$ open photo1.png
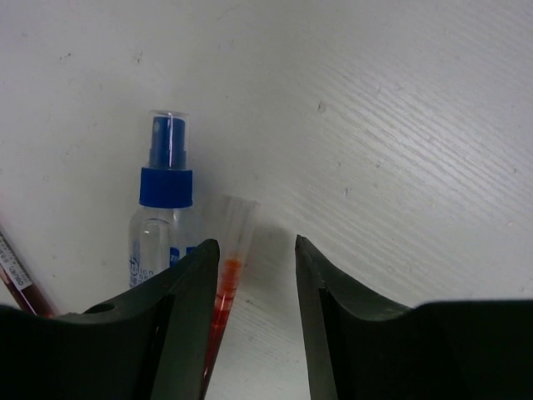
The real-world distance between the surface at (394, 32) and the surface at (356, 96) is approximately 3cm.
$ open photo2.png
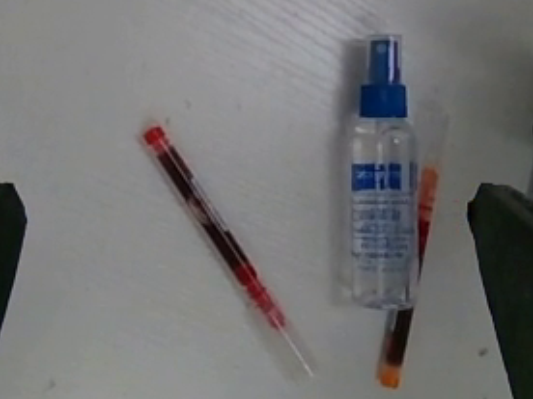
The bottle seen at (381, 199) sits 36cm from the camera.
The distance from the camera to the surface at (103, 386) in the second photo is 35cm.
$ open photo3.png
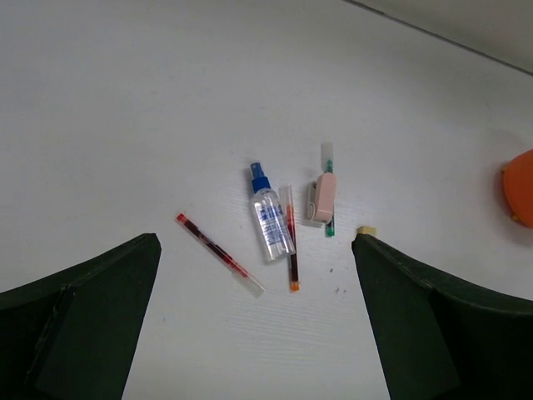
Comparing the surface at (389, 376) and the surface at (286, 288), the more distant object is the surface at (286, 288).
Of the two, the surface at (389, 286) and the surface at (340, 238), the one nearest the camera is the surface at (389, 286).
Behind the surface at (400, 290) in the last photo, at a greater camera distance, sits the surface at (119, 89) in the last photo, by 32cm.
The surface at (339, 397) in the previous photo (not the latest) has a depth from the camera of 39cm.
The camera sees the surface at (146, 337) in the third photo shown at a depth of 36cm.
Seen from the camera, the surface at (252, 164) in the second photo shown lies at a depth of 36cm.
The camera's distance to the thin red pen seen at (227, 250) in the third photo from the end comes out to 16cm.
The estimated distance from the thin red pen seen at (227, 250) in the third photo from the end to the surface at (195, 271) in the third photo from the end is 6cm.
